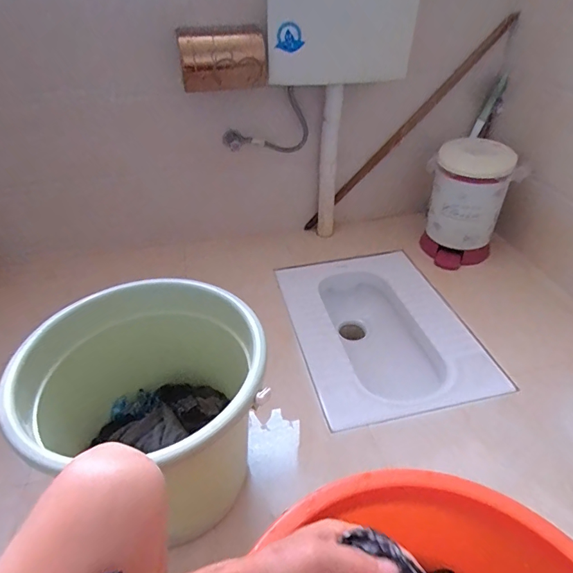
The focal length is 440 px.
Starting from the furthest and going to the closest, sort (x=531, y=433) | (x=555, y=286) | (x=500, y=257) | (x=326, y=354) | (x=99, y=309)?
(x=500, y=257) → (x=555, y=286) → (x=326, y=354) → (x=531, y=433) → (x=99, y=309)

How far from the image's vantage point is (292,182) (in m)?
1.395

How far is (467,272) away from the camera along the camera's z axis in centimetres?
129.7

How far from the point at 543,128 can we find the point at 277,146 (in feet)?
2.427

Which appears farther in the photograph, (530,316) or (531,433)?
(530,316)

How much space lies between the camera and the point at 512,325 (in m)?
1.118

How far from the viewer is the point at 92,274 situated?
1.389 metres

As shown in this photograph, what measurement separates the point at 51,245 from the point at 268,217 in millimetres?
664

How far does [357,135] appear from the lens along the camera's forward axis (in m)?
1.337

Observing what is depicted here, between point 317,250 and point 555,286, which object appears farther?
point 317,250

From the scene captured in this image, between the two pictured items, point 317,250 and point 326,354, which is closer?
point 326,354

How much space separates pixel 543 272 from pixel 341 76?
0.780 m

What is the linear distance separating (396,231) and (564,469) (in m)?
0.895

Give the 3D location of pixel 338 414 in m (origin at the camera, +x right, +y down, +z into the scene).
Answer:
(0.111, 0.272, 0.930)

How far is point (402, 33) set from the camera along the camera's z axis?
116.0 centimetres

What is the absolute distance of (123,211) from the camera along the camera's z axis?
1.343 meters

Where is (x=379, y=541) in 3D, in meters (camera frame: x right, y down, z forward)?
(0.062, 0.171, 0.295)

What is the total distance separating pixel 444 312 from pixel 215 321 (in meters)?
0.636

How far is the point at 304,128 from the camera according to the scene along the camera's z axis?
1.280m

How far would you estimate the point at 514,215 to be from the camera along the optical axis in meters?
1.291

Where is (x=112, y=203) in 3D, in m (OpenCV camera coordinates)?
(-0.519, -0.248, 1.310)

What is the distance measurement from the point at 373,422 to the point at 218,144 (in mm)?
874

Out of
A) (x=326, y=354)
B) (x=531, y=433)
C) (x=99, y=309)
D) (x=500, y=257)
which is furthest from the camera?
(x=500, y=257)
